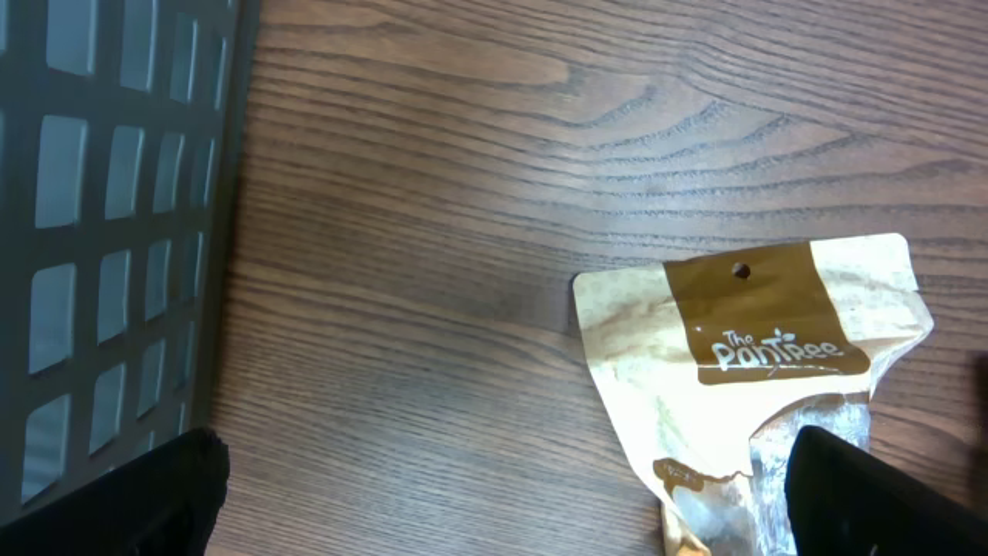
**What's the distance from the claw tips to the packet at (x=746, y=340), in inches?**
6.3 inches

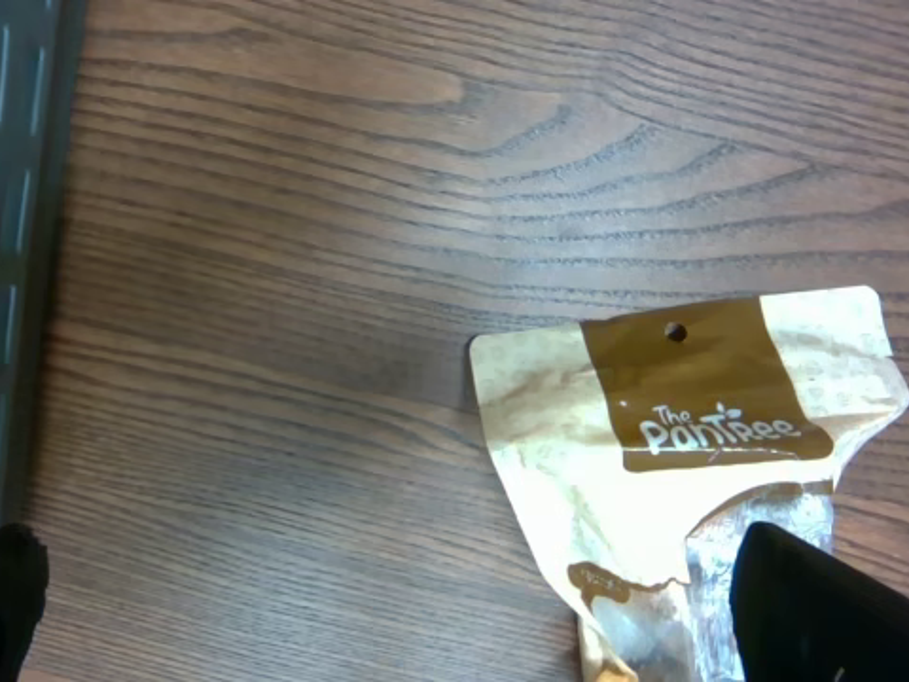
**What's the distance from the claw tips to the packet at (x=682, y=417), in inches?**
6.3 inches

